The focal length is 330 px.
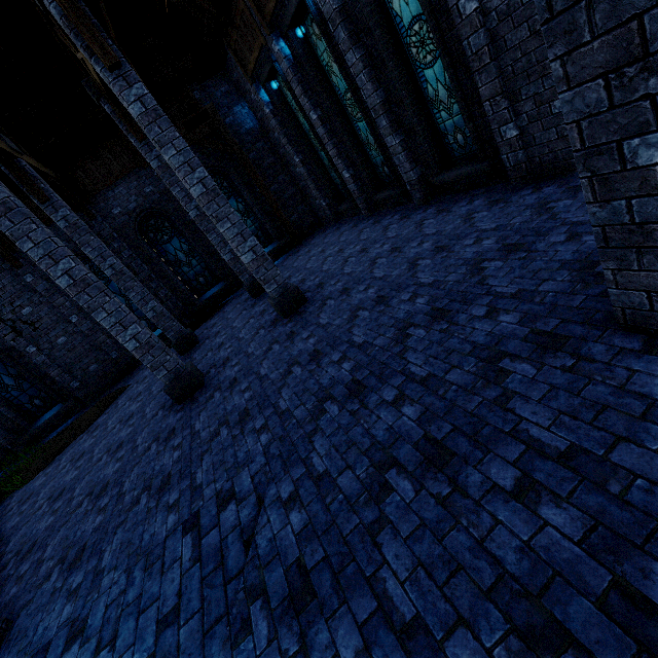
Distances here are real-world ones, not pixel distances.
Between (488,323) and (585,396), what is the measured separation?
137 cm

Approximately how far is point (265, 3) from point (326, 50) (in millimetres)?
1940

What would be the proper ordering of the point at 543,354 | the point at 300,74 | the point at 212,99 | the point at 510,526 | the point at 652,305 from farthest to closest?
the point at 212,99
the point at 300,74
the point at 543,354
the point at 652,305
the point at 510,526

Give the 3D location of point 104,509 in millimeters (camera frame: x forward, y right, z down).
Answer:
(5453, -3723, 2991)

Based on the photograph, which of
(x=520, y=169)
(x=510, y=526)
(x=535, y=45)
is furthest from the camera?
(x=520, y=169)

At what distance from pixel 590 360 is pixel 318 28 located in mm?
9357

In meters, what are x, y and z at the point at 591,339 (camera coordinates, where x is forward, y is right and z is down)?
(2.81, 2.24, 0.09)

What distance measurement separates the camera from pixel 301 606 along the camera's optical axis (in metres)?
2.44

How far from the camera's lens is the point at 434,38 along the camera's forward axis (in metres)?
5.85

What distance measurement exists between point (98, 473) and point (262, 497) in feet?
17.7

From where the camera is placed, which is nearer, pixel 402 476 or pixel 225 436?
pixel 402 476

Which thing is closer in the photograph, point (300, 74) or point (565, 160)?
point (565, 160)

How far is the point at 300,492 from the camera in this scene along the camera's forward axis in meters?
3.31

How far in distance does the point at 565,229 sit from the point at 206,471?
19.1 ft

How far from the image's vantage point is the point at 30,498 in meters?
8.19

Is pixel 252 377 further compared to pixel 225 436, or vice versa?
pixel 252 377

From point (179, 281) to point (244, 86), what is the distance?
7.99 metres

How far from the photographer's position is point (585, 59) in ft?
5.93

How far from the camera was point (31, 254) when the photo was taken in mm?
5898

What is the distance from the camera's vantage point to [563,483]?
2.11 meters

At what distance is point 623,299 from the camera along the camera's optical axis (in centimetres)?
256

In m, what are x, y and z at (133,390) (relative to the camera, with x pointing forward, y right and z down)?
(11.11, -6.61, 2.07)

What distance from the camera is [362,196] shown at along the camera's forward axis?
36.7 feet
